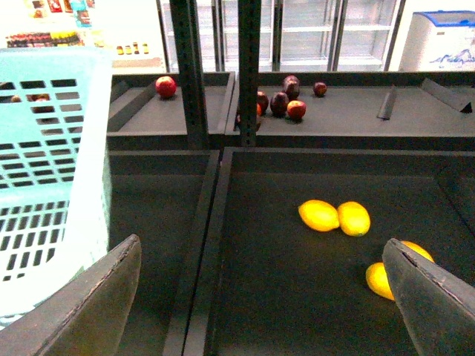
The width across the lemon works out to 6.3 centimeters.
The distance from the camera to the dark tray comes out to 51.0 centimeters.
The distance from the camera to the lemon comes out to 64.2 centimeters.
